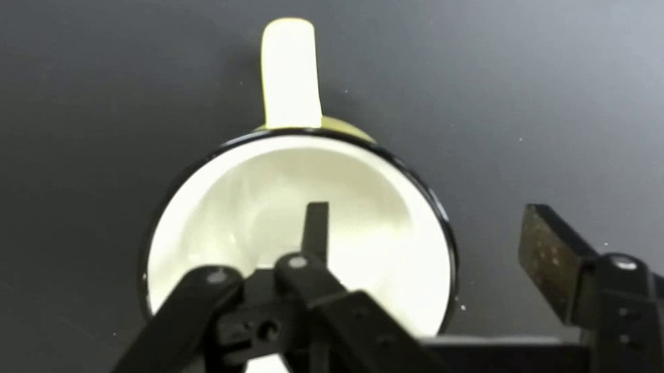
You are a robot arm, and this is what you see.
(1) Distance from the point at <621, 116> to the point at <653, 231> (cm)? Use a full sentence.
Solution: Between the point at <653, 231> and the point at <621, 116>, the distance is 6.0 cm.
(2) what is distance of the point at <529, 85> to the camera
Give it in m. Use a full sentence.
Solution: Relative to the camera, the point at <529, 85> sits at a depth of 0.223 m.
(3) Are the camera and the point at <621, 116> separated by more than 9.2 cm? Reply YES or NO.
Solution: YES
